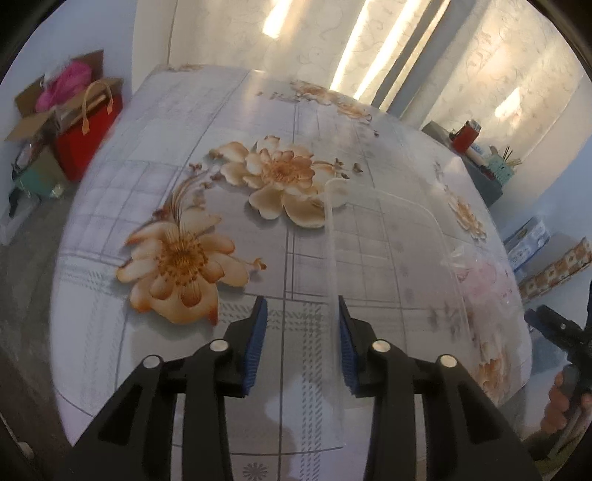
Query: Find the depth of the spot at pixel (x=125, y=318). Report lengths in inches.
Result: 4.1 inches
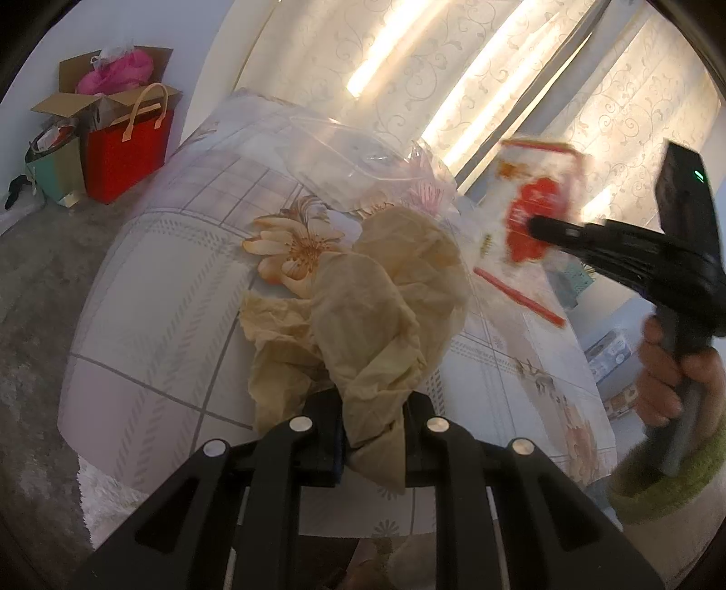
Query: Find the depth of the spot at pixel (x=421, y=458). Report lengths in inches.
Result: 2.7 inches
